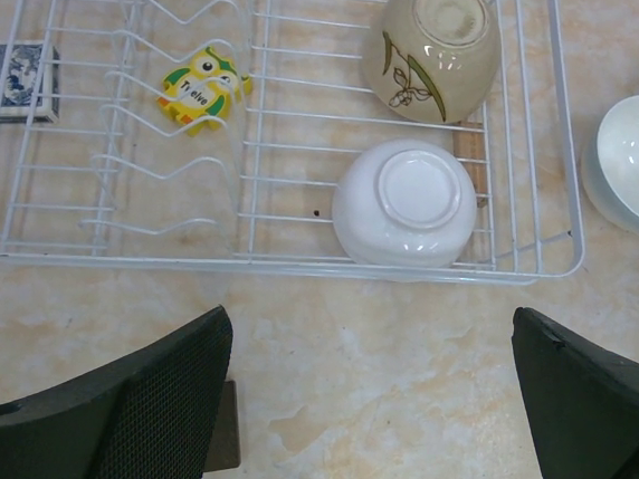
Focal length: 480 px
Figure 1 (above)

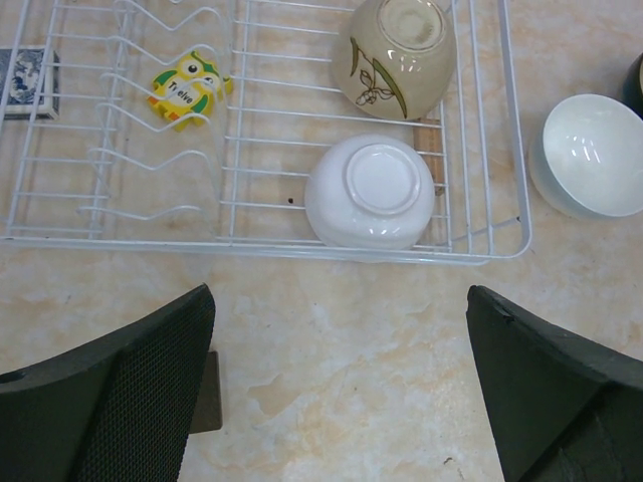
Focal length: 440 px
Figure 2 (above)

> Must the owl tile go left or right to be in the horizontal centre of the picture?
right
